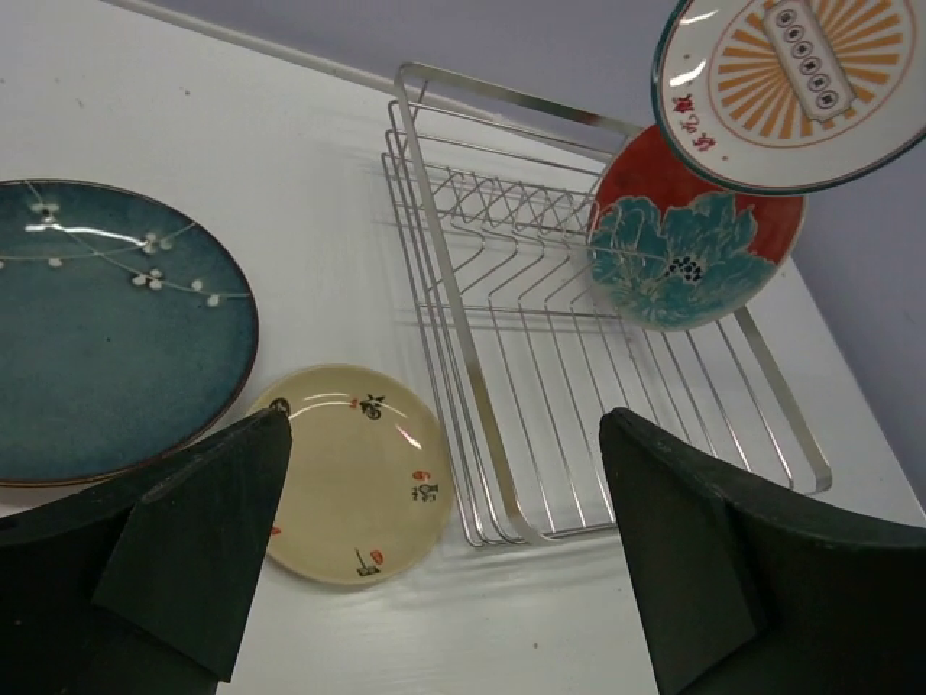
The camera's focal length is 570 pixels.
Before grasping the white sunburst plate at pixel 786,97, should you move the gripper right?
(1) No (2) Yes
(2) Yes
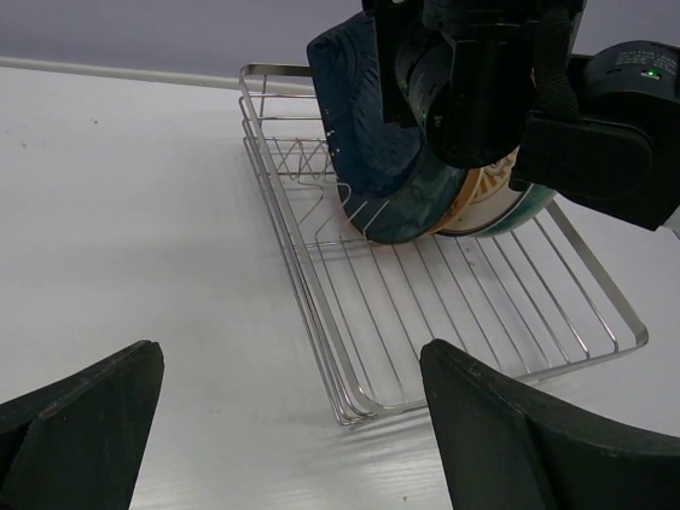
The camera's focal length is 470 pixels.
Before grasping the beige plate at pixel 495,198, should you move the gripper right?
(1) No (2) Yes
(2) Yes
